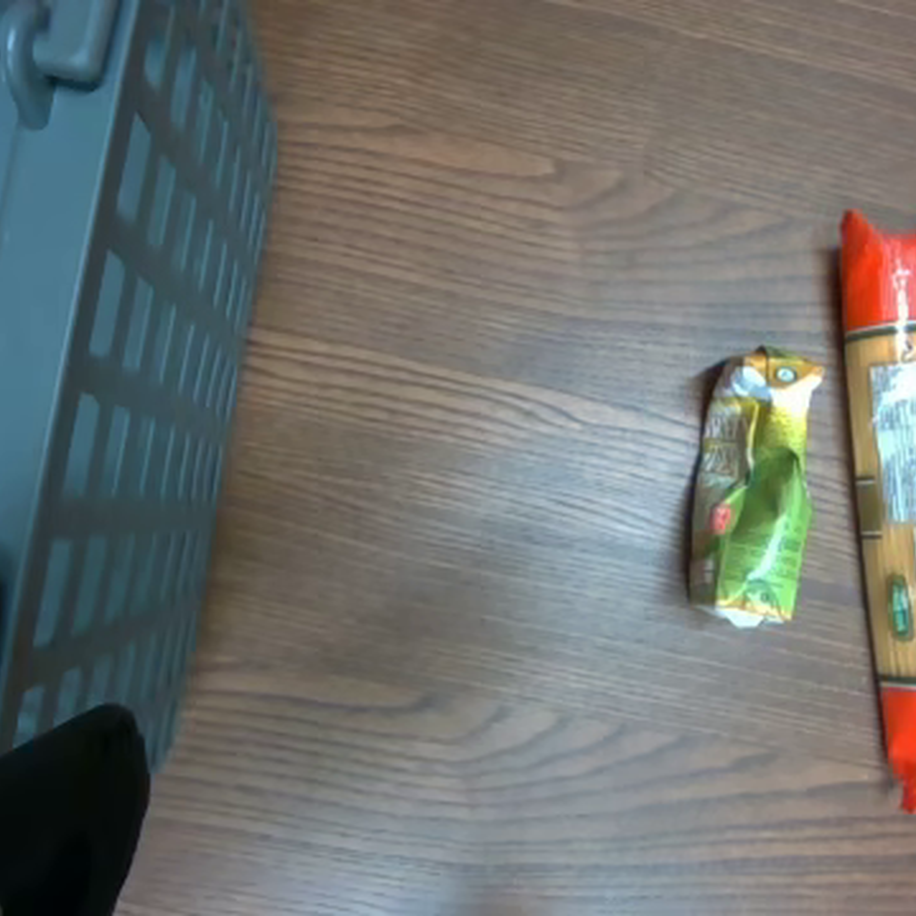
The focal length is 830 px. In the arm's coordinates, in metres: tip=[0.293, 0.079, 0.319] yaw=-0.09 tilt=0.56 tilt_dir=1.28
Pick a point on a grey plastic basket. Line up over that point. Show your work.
Grey plastic basket: pixel (11, 194)
Spot straight below the gripper: (482, 587)
Offset right in the picture: about -0.106 m
Offset up in the picture: about 0.095 m
Picture right, in the arm's axes = (cos(yaw), sin(yaw)) = (cos(-0.09), sin(-0.09)) = (0.996, -0.090)
Picture up, in the arm's axes = (-sin(yaw), cos(yaw)) = (0.090, 0.996)
Move = offset right * picture right + offset up * picture up = -0.106 * (0.996, -0.090) + 0.095 * (0.090, 0.996) = (-0.097, 0.104) m
New position = tip + move = (0.293, 0.079) + (-0.097, 0.104) = (0.196, 0.183) m
Length of the move = sqrt((-0.097)^2 + 0.104^2) = 0.142 m
Lined up before the move (within 0.02 m)? 0.142 >= 0.02, so no
